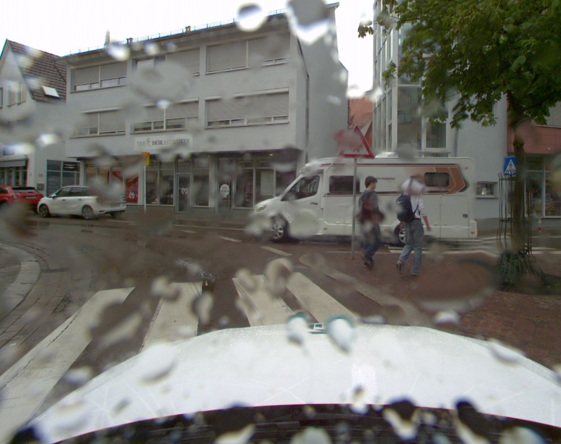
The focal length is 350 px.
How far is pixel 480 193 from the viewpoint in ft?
31.1

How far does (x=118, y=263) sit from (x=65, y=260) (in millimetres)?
1484

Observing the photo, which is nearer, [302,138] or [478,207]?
[478,207]

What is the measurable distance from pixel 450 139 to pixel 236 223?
1056 cm

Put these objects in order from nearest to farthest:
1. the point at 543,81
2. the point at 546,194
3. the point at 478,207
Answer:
1. the point at 543,81
2. the point at 478,207
3. the point at 546,194

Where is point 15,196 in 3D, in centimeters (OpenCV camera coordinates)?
(-1374, -140, 2006)

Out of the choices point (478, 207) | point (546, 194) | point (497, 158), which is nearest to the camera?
point (478, 207)

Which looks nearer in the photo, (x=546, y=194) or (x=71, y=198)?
(x=546, y=194)

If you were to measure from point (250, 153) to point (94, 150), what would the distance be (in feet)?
33.3

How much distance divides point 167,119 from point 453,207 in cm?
1517

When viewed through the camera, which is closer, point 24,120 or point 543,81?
point 543,81

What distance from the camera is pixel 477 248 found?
30.9ft

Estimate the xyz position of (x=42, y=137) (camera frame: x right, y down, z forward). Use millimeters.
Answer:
(-15895, -5740, 25220)

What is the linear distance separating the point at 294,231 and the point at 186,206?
43.8ft

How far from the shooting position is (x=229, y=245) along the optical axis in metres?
9.96

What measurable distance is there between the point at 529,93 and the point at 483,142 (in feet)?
31.2

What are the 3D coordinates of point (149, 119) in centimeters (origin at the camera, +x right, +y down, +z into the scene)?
(-697, -549, 1951)

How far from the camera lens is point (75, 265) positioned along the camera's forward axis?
8008 millimetres

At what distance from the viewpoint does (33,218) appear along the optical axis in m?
19.9

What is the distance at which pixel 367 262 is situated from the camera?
723cm

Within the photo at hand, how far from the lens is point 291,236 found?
1100 cm

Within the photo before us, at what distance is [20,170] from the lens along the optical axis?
1211 inches

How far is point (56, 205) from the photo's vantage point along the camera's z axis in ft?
61.1
